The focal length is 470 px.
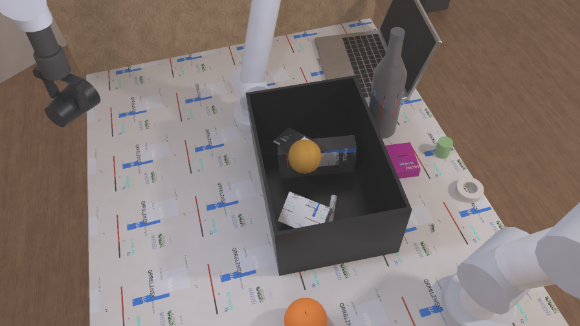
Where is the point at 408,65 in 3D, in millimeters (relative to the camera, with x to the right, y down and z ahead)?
(320, -263, 1277)

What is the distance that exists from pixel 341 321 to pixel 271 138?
0.495 metres

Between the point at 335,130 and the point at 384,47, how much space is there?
1.181 feet

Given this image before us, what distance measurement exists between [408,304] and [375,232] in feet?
0.540

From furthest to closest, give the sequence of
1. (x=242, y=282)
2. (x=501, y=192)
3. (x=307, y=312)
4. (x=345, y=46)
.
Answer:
(x=501, y=192)
(x=345, y=46)
(x=242, y=282)
(x=307, y=312)

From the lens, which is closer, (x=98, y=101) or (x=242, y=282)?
(x=242, y=282)

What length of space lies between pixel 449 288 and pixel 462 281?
0.358 ft

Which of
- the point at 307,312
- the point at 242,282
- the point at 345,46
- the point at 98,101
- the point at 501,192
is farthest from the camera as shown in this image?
the point at 501,192

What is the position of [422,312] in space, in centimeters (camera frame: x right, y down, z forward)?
(26.0, 29.5, 93.1)

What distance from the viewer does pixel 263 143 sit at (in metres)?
1.208

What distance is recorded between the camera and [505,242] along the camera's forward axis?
2.580 ft

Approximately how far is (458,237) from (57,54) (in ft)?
2.968

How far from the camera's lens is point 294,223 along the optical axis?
1022 mm

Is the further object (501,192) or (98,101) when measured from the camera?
(501,192)

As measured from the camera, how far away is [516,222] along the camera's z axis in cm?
212.4

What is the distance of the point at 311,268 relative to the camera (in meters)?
0.992

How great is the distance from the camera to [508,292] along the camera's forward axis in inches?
29.12

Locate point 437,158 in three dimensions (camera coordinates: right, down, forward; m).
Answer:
(0.364, -0.010, 1.164)

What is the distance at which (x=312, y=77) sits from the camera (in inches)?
53.50

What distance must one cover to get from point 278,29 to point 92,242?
0.824 m

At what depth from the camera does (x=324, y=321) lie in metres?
0.870

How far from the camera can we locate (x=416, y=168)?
1113 mm
